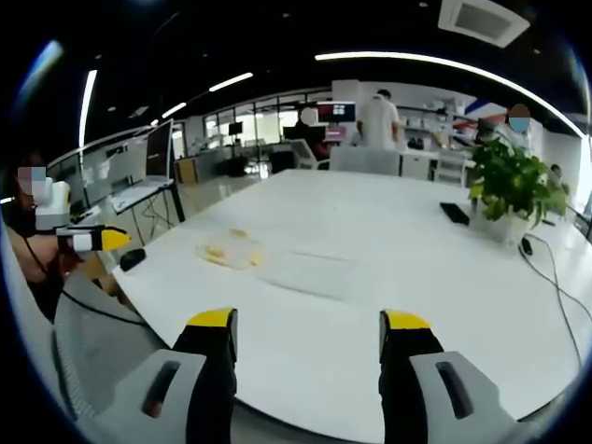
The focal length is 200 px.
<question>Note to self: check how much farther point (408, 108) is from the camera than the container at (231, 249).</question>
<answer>3.77m.</answer>
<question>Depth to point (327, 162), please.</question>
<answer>2.49m.</answer>
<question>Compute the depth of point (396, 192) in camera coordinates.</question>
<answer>0.78m.</answer>
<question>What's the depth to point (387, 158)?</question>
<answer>1.09m.</answer>
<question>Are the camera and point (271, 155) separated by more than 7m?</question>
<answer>Nope.</answer>
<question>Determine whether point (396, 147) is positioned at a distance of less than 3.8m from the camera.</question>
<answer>Yep.</answer>
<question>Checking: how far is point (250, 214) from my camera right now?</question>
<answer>0.66m.</answer>
